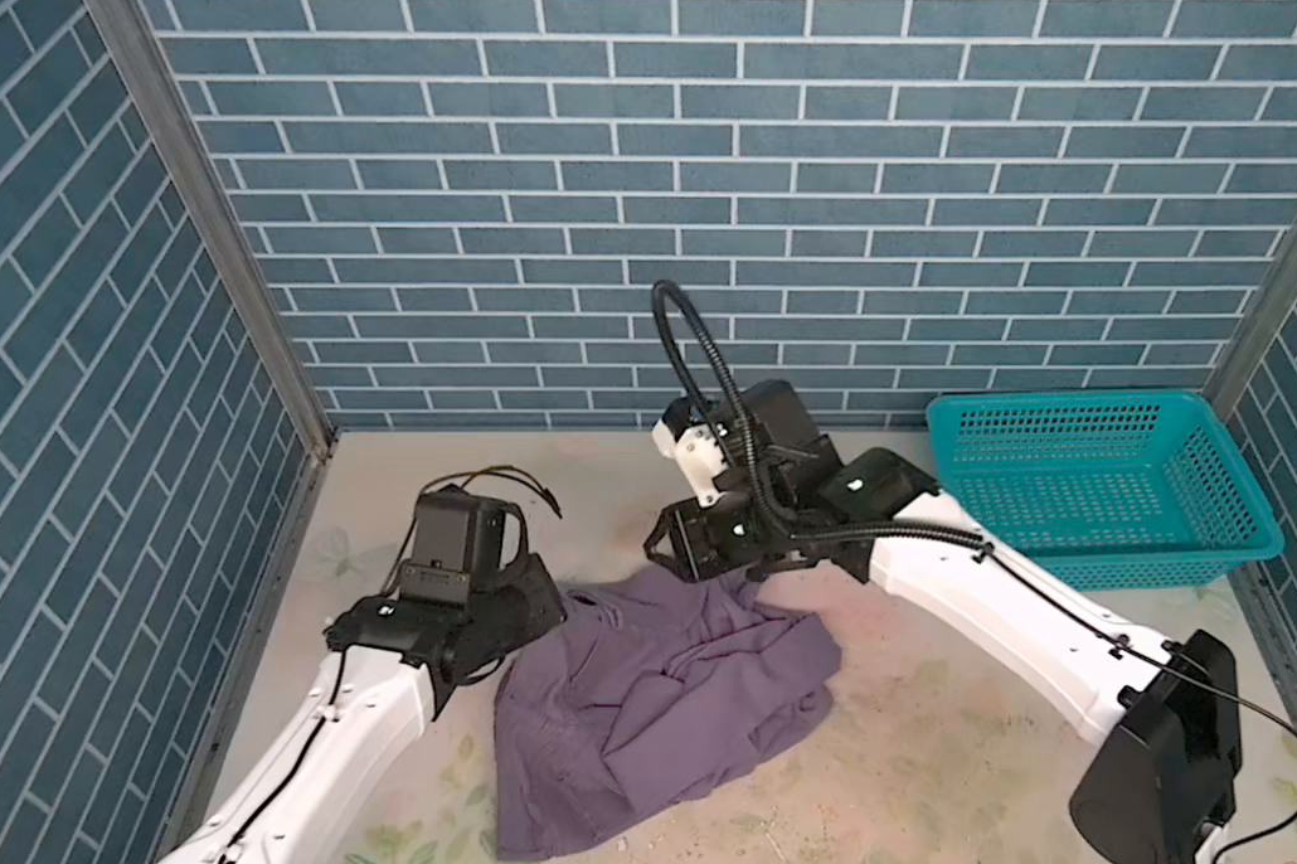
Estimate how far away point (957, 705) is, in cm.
97.7
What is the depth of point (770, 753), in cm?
92.5
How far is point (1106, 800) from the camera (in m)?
0.52
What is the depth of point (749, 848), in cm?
88.9
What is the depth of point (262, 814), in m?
0.46
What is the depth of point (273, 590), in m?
1.14
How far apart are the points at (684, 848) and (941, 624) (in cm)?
41.5
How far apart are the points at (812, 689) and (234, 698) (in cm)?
64.3
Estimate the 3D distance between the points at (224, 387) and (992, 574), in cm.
89.6
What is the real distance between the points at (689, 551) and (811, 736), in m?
0.32
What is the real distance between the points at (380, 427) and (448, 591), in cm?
71.5
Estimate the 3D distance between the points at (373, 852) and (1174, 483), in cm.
100.5
